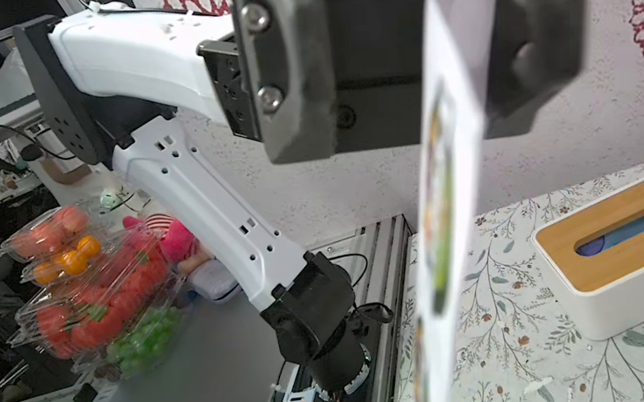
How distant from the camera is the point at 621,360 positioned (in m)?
0.378

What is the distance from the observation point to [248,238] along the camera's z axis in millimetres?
462

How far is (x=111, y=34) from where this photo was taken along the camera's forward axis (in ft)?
1.219

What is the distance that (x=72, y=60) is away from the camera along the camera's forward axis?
414mm

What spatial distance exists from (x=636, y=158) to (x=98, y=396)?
0.926m

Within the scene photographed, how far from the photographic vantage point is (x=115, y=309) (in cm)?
75.8

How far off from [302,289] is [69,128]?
0.243 metres

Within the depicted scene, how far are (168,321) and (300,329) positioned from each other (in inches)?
16.98

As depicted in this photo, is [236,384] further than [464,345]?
Yes

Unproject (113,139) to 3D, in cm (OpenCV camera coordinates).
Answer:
(-17.9, -5.1, 45.3)

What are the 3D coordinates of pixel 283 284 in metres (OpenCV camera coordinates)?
(-0.033, 0.076, 0.458)

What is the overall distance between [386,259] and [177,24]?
464 mm

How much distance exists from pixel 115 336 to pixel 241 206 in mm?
414

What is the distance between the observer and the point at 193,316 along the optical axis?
0.865 m

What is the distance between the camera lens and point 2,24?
0.828 meters

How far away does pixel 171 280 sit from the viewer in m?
0.872

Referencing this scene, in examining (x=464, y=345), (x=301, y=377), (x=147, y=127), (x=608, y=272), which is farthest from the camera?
(x=301, y=377)

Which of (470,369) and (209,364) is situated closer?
(470,369)

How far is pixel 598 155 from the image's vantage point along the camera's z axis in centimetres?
66.2

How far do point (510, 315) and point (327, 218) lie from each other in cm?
40.9

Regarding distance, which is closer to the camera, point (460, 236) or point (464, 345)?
point (460, 236)

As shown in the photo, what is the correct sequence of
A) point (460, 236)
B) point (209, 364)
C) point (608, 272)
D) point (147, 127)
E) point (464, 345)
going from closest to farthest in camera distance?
point (460, 236)
point (608, 272)
point (147, 127)
point (464, 345)
point (209, 364)

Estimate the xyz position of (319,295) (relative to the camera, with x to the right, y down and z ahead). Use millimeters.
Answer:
(2, 89, 470)
